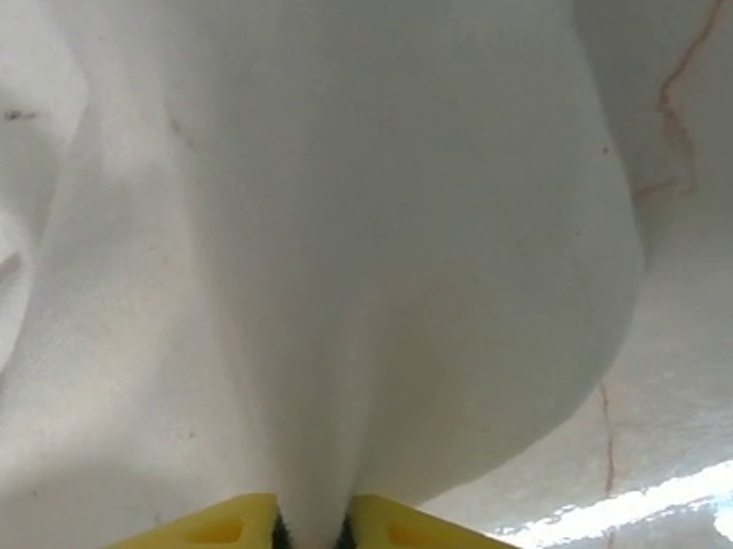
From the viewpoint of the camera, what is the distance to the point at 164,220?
134mm

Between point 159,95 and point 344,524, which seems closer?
point 344,524

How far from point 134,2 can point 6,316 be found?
0.241 feet

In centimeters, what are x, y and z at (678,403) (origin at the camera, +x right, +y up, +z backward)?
(4.8, -2.0, -12.1)

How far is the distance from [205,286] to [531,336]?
0.057 metres

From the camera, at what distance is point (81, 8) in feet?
0.419

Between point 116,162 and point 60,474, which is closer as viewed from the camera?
point 116,162

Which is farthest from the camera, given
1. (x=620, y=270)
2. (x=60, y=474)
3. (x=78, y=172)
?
(x=60, y=474)

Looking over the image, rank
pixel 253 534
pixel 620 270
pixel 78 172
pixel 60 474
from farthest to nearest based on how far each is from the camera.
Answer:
pixel 60 474
pixel 78 172
pixel 620 270
pixel 253 534

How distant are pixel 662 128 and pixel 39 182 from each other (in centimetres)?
11.1

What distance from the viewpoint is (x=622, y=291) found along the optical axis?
119 millimetres

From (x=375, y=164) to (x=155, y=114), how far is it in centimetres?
4.0

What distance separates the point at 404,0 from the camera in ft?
0.372

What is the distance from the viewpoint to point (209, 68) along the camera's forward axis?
123 millimetres

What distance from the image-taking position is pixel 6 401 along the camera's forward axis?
0.506 ft

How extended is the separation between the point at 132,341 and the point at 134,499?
0.038 metres

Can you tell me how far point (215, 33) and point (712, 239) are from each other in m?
0.082

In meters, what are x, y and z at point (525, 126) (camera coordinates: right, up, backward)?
(0.024, 0.023, -0.117)

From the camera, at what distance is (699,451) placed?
0.122 m

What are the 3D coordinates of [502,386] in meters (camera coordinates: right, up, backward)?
(0.022, -0.019, -0.129)

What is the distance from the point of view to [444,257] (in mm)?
125

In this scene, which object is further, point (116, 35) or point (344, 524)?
point (116, 35)

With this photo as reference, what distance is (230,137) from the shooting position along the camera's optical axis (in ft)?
0.412
